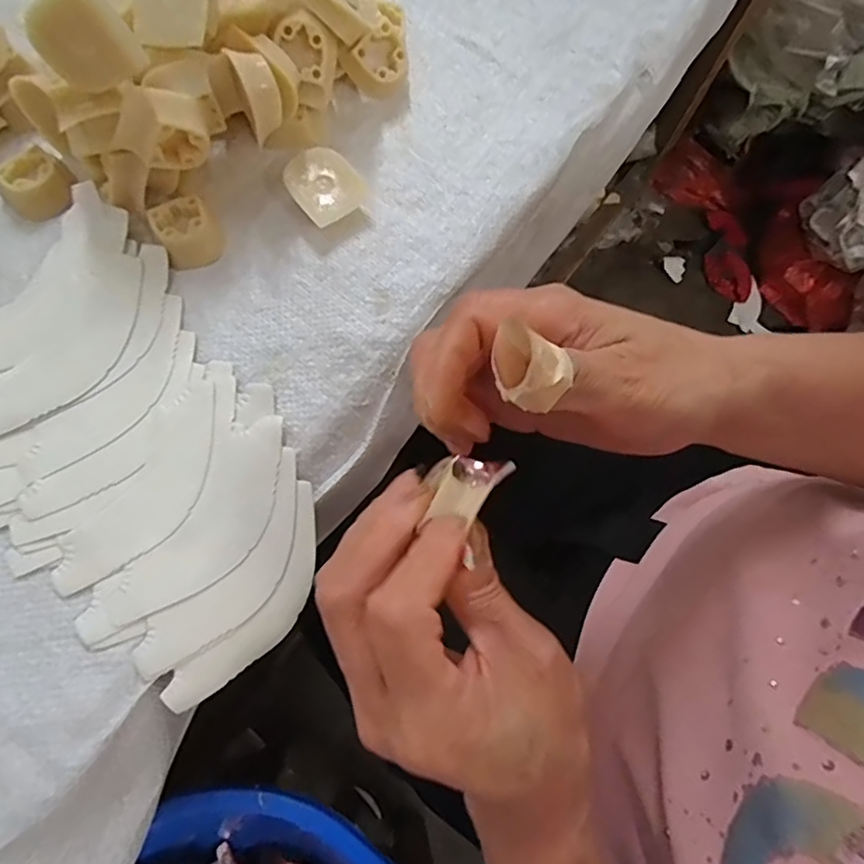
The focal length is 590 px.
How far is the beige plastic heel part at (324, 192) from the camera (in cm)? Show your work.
Endpoints: (297, 153), (348, 214)
Actual size ≈ 4.7 cm
Apparent size = √((348 − 297)² + (214 − 153)²) = 80 px
Distance from the camera = focal length × actual size / apparent size = 590 × 4.7 / 80 = 34.7 cm
